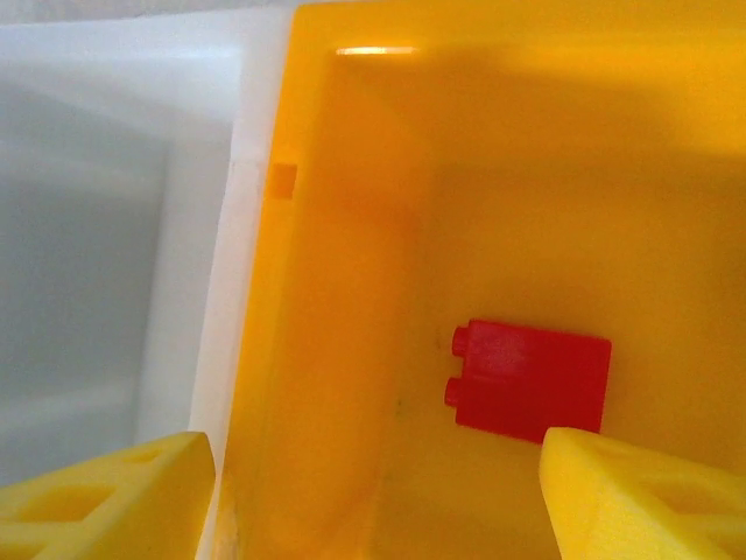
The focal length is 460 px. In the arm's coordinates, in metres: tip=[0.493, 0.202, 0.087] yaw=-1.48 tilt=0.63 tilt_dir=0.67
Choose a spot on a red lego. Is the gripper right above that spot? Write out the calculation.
Red lego: at (527, 382)
Spot straight below the gripper: (445, 396)
Error right in the picture: about 0.027 m
Error up in the picture: about 0.009 m
Picture right, in the arm's axes = (cos(yaw), sin(yaw)) = (cos(-1.48), sin(-1.48)) = (0.091, -0.996)
Picture up, in the arm's axes = (-sin(yaw), cos(yaw)) = (0.996, 0.091)
Move = error right * picture right + error up * picture up = 0.027 * (0.091, -0.996) + 0.009 * (0.996, 0.091) = (0.011, -0.026) m
New position = tip + move = (0.493, 0.202) + (0.011, -0.026) = (0.504, 0.176) m
Distance to move = sqrt(0.011^2 + (-0.026)^2) = 0.028 m
Lined up (within 0.02 m)? 0.028 >= 0.02, so no
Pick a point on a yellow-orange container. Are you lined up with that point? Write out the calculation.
Yellow-orange container: at (516, 162)
Spot straight below the gripper: (445, 396)
Error right in the picture: about 0.025 m
Error up in the picture: about 0.073 m
Picture right, in the arm's axes = (cos(yaw), sin(yaw)) = (cos(-1.48), sin(-1.48)) = (0.091, -0.996)
Picture up, in the arm's axes = (-sin(yaw), cos(yaw)) = (0.996, 0.091)
Move = error right * picture right + error up * picture up = 0.025 * (0.091, -0.996) + 0.073 * (0.996, 0.091) = (0.075, -0.018) m
New position = tip + move = (0.493, 0.202) + (0.075, -0.018) = (0.568, 0.184) m
Distance to move = sqrt(0.075^2 + (-0.018)^2) = 0.077 m
Lined up (within 0.02 m)? 0.077 >= 0.02, so no
